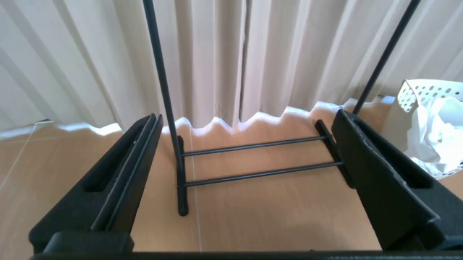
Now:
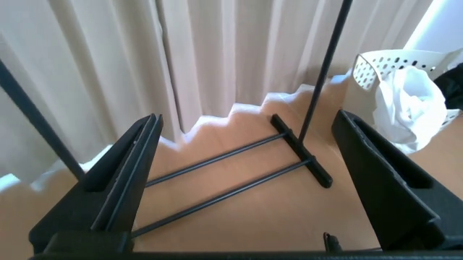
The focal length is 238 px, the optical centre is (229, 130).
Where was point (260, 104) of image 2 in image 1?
[309, 110]
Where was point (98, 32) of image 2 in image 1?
[200, 35]
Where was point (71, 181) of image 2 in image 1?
hidden
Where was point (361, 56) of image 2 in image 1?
[406, 82]
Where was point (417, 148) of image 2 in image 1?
[445, 170]
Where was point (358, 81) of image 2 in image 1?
[400, 103]
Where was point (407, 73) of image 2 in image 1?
[446, 102]
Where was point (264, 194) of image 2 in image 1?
[297, 181]
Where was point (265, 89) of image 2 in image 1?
[316, 98]
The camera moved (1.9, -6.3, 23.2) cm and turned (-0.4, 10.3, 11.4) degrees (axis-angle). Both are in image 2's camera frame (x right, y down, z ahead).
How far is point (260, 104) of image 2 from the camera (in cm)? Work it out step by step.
Match in image 1: (309, 110)
Lens distortion: small
Without the rotation = (309, 110) rotated by (0.4, -10.3, -11.4) degrees = (259, 99)
Disparity in y = 99 - 104 = -5 px, too small to triangulate
Estimated depth ~ 119.4 cm
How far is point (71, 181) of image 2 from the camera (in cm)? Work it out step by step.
Match in image 1: hidden, so can't triangulate
Estimated depth ~ 93.5 cm
